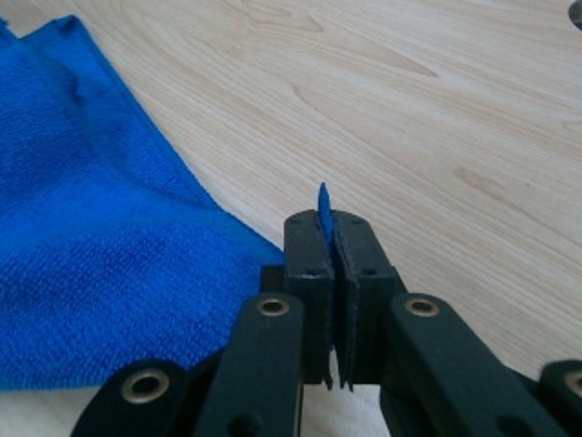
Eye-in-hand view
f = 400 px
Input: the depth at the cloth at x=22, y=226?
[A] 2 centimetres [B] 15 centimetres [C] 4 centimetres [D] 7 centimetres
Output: B
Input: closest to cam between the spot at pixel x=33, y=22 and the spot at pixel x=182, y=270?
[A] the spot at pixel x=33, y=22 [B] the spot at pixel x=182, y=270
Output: B
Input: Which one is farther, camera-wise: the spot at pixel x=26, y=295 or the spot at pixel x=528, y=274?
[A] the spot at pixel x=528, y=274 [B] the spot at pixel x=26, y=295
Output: A
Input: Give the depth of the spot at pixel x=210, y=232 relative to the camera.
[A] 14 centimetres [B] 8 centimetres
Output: A
